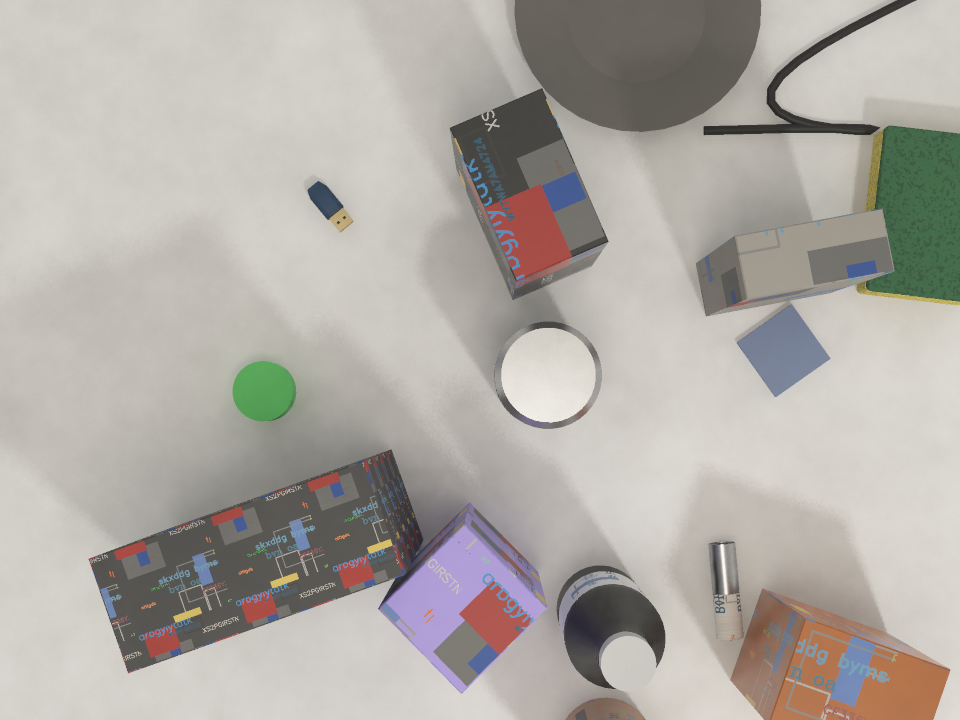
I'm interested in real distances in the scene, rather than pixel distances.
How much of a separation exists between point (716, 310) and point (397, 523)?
0.865ft

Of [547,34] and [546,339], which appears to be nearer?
[546,339]

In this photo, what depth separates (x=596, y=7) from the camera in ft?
3.598

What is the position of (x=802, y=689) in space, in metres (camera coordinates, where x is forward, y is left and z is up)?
(0.935, -0.190, -0.194)

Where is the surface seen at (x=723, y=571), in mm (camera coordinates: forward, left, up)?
(1070, -164, -143)

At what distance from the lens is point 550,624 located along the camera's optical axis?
108.9 cm

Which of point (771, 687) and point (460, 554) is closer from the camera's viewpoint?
point (460, 554)

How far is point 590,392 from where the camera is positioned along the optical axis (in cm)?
97.1

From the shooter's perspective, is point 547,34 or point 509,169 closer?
point 509,169

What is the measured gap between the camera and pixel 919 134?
3.482ft

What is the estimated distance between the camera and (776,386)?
108.7 centimetres

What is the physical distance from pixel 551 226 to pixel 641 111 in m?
0.192

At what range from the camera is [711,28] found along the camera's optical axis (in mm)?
1093

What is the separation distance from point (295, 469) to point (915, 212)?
0.454 m

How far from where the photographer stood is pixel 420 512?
3.581 feet

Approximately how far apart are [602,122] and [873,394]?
0.865ft

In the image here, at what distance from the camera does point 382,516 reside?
0.863 metres
